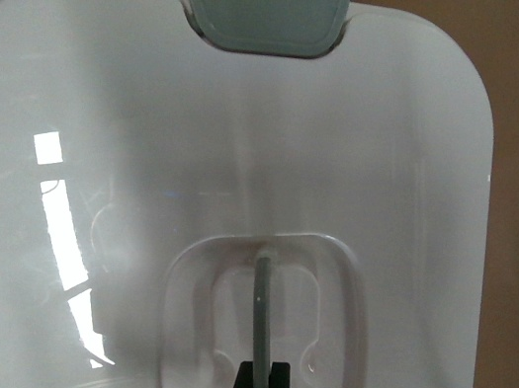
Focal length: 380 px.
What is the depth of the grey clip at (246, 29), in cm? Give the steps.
Real size ≈ 6.6 cm
Edge pixels: (194, 29), (343, 29)
Size in pixels = 343 - 194 = 149 px
Distance = focal length × real size / size in pixels = 380 × 6.6 / 149 = 16.8 cm
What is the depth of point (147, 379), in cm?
18.0
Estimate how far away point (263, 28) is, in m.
0.168
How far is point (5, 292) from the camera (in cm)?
15.6
